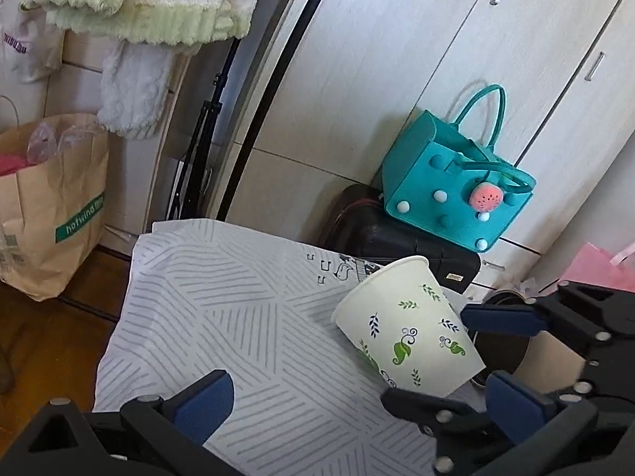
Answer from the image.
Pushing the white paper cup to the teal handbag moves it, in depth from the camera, farther
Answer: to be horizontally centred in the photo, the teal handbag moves left.
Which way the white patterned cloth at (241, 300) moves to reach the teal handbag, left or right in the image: right.
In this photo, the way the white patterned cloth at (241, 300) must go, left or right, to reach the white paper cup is right.
